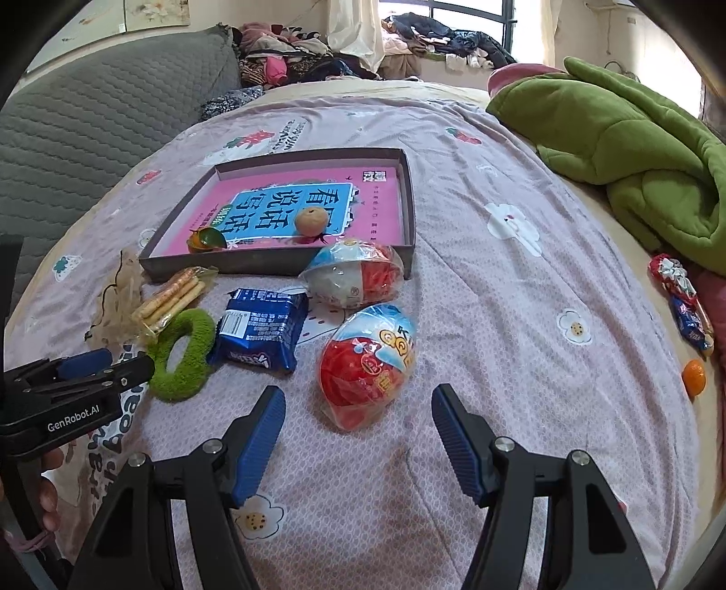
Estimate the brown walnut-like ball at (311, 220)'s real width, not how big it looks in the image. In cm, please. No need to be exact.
Looks like 3 centimetres.

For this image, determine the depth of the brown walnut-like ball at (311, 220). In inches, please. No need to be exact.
I'd say 10 inches.

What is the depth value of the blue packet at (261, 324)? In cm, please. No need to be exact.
Estimated at 18 centimetres.

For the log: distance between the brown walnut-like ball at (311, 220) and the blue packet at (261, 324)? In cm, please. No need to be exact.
Best guess: 12 centimetres.

